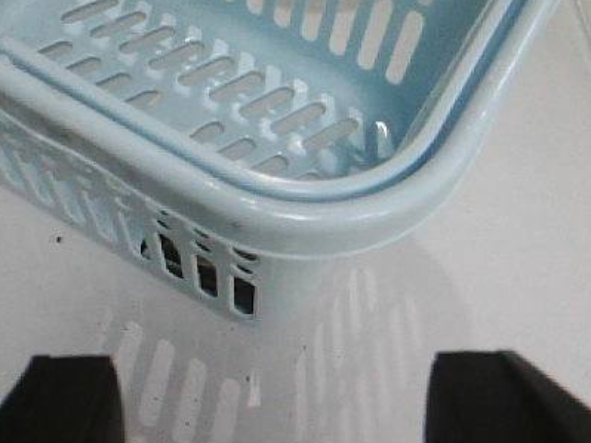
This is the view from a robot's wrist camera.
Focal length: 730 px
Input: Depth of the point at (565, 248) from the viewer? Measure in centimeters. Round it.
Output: About 42 cm
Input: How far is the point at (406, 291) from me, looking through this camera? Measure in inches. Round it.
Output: About 16 in
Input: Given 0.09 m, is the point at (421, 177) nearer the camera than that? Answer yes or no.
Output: No
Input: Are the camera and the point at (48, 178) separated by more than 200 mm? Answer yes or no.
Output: Yes
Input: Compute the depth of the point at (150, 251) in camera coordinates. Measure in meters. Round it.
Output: About 0.34 m
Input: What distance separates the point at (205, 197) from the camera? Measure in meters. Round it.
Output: About 0.20 m
